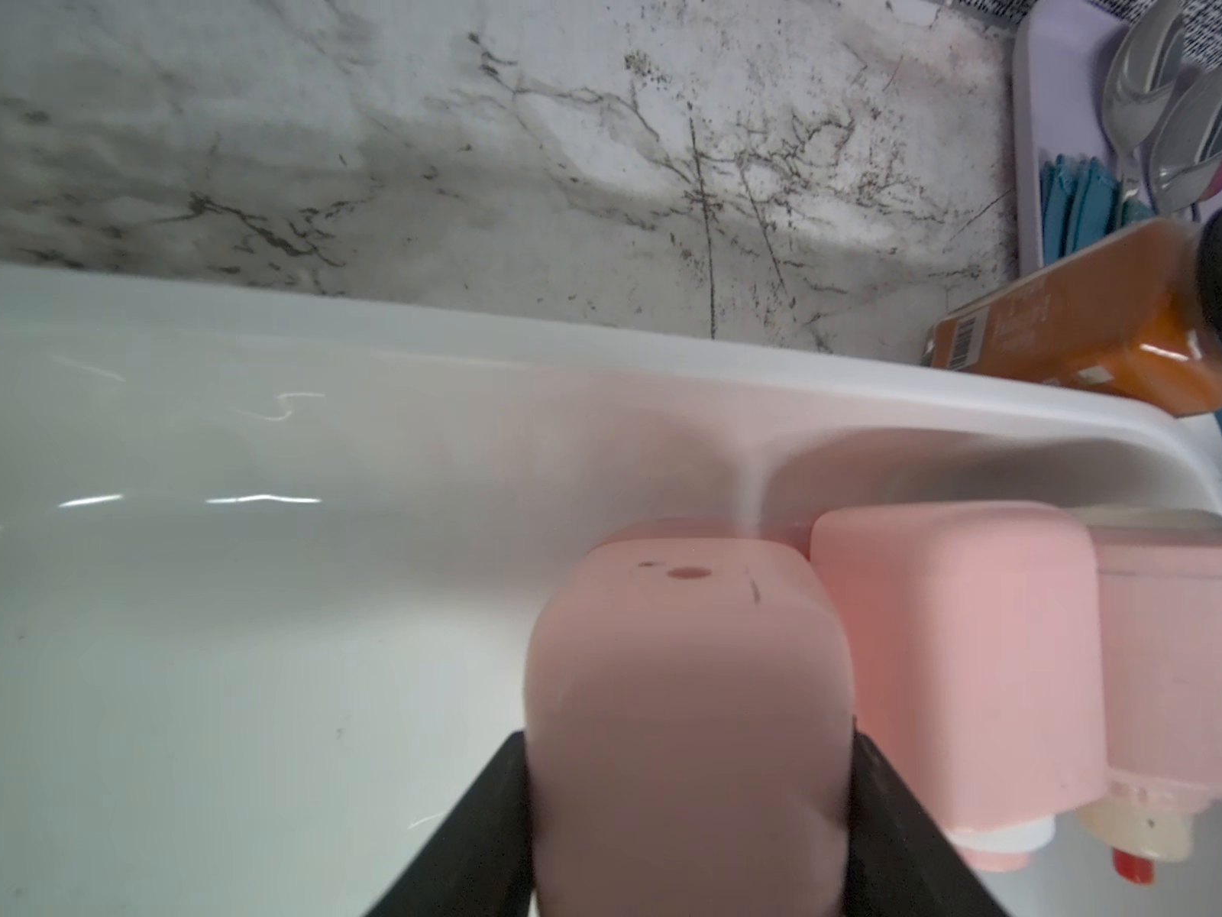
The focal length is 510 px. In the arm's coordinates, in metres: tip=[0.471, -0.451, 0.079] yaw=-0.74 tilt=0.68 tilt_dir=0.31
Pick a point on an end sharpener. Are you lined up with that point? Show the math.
End sharpener: at (685, 674)
Spot straight below the gripper: (679, 756)
Gap right in the image ≈ -0.010 m
Gap up in the image ≈ 0.021 m
Image right, in the arm's axes = (cos(yaw), sin(yaw)) = (cos(-0.74), sin(-0.74)) = (0.738, -0.674)
Image up, in the arm's axes = (-sin(yaw), cos(yaw)) = (0.674, 0.738)
Move = gap right × image right + gap up × image up = -0.010 × (0.738, -0.674) + 0.021 × (0.674, 0.738) = (0.007, 0.022) m
Goal = tip + move = (0.471, -0.451) + (0.007, 0.022) = (0.478, -0.429) m
Length of the move = √(0.007² + 0.022²) = 0.023 m
Lined up (within 0.02 m)? 0.023 ≥ 0.02, so no
